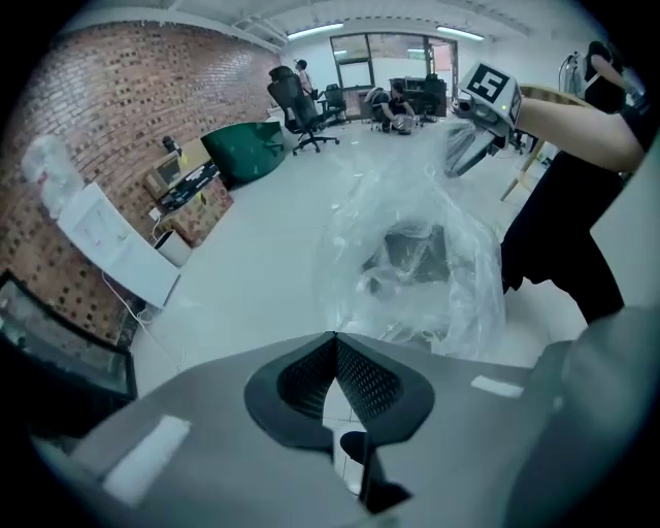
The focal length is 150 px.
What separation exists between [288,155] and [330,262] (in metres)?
2.117

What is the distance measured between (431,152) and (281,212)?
1696mm

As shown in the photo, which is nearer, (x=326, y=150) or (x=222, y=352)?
(x=222, y=352)

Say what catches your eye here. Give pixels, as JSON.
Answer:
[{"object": "basket", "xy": [418, 252]}]

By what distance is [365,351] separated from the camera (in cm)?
8.1

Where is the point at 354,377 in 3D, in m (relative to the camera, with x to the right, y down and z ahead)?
(0.013, 0.073, 0.081)

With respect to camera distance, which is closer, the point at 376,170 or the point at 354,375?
the point at 354,375

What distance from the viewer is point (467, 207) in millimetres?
735

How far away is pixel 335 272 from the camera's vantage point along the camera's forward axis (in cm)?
64.3

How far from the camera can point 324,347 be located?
93mm

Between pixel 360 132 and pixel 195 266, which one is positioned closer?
pixel 195 266

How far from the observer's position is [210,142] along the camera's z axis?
102.5 centimetres

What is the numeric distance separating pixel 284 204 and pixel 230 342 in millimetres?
920

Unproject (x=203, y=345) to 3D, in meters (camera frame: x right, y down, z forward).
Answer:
(-0.572, 0.388, 0.521)

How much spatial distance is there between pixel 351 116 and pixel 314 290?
4.488 m

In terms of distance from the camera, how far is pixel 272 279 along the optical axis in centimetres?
67.8

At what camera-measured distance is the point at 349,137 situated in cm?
208.5

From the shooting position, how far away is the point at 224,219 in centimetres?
116.5
